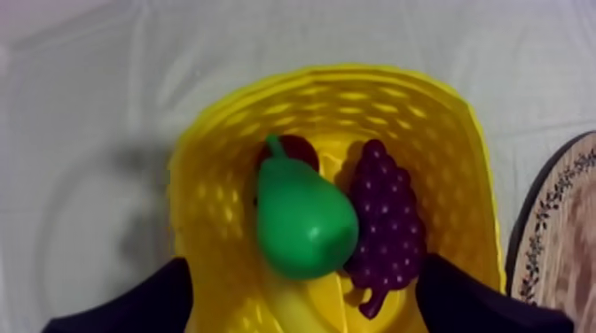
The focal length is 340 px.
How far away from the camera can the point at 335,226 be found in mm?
222

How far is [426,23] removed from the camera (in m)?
0.31

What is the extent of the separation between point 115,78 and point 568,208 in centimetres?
49.9

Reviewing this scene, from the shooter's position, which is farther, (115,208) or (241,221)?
(115,208)

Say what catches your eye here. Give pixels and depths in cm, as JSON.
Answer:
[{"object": "pear", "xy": [304, 225], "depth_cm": 21.7}, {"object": "yellow basket", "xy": [447, 151], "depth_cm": 21.4}]

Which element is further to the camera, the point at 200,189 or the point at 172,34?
the point at 172,34

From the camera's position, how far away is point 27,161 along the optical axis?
0.33 m

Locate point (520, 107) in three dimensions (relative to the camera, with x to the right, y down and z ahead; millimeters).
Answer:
(230, -64, 296)

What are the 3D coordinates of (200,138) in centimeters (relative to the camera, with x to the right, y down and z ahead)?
(-6.0, -2.0, 20.9)

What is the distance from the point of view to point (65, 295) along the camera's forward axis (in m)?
0.31

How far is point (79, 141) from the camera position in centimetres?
32.2

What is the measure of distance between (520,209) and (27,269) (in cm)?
56.2

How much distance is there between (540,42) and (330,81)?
0.29 meters

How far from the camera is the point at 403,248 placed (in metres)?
0.25

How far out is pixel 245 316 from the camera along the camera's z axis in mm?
231

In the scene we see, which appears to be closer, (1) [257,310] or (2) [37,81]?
(1) [257,310]

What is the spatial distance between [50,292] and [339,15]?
44.8 centimetres

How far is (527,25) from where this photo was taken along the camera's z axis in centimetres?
30.5
